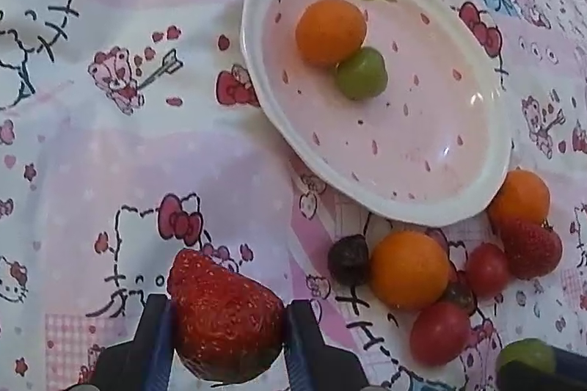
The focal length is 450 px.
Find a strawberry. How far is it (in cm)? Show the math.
Location: (224, 323)
Edges: (171, 300), (278, 355)
Span in pixels = √((278 - 171)² + (355 - 300)²) = 120 px
Actual span ≈ 3.2 cm
Depth = focal length × actual span / span in pixels = 450 × 3.2 / 120 = 12.0 cm
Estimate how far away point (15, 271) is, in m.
0.173
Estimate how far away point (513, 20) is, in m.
0.329
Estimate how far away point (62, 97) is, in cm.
20.5
